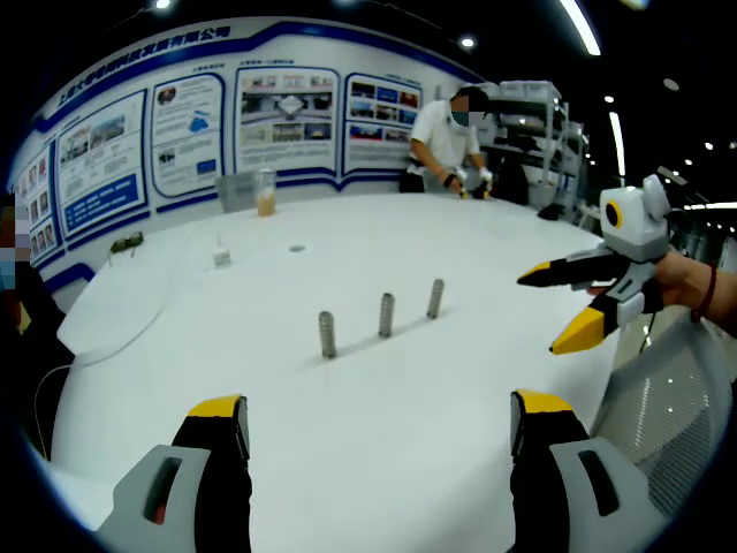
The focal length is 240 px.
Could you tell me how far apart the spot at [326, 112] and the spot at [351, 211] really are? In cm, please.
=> 164.9 cm or so.
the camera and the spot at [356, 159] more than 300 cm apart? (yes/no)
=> No
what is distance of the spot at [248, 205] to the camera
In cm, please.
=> Somewhere near 152.6 cm.
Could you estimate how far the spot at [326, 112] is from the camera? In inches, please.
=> Close to 71.9 in.
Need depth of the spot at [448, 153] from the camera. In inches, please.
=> Somewhere near 56.2 in.
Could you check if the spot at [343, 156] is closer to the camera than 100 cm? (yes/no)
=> No
